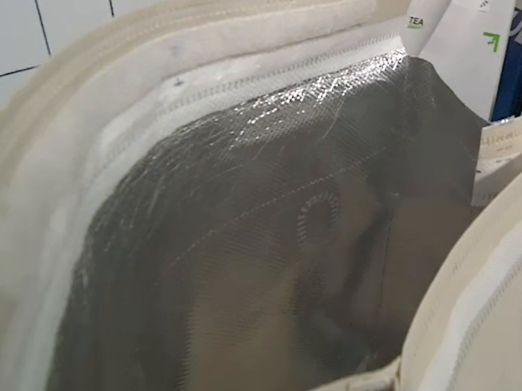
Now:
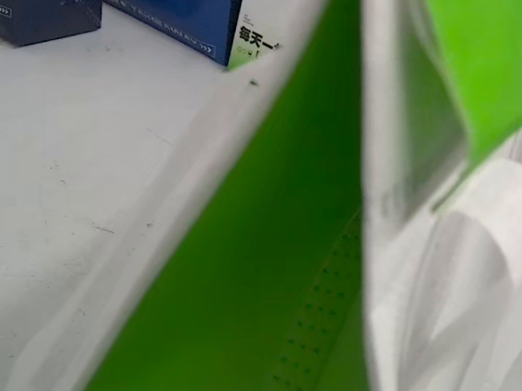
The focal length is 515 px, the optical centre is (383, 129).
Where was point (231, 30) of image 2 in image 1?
hidden
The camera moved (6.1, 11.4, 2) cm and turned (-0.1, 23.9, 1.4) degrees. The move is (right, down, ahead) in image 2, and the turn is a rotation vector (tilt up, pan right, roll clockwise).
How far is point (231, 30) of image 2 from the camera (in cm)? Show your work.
In image 1: hidden, so can't triangulate
Estimated depth ≈ 58.2 cm
